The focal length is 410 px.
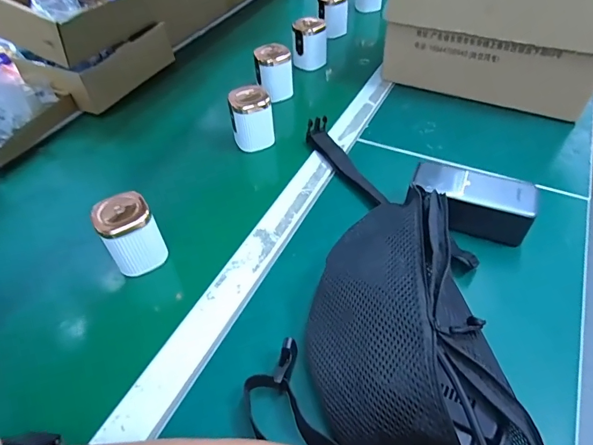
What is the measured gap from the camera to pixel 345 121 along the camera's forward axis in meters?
0.615

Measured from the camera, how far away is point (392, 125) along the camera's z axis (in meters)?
0.608

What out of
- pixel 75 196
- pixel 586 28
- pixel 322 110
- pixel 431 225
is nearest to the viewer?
pixel 431 225

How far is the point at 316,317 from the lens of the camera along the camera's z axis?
1.189ft

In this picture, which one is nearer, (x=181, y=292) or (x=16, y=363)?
(x=181, y=292)

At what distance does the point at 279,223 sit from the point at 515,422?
0.300m

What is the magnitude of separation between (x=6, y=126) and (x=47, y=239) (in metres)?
0.176

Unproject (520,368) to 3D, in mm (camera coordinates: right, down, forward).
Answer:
(454, 296, 828)

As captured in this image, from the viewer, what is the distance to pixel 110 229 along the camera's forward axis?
40.7 centimetres

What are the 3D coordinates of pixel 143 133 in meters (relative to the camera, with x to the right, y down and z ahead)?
(-0.231, -0.134, 0.616)

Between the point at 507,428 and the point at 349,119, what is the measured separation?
0.459m

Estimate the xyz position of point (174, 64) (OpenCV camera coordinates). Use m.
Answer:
(-0.236, -0.306, 0.789)

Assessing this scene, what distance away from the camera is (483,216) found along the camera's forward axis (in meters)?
0.436

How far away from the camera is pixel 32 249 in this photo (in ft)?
2.017

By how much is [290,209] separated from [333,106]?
400mm

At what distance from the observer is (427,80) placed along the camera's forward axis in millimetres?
654

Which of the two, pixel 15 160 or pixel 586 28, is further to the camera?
pixel 15 160

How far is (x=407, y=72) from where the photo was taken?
0.661 meters

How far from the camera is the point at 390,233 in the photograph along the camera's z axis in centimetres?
35.8

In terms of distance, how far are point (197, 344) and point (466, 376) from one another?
0.766 feet

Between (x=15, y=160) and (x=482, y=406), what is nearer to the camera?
(x=482, y=406)

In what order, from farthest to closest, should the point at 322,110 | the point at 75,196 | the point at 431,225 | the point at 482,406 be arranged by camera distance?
the point at 322,110 > the point at 75,196 > the point at 431,225 > the point at 482,406

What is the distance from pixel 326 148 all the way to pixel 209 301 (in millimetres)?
262
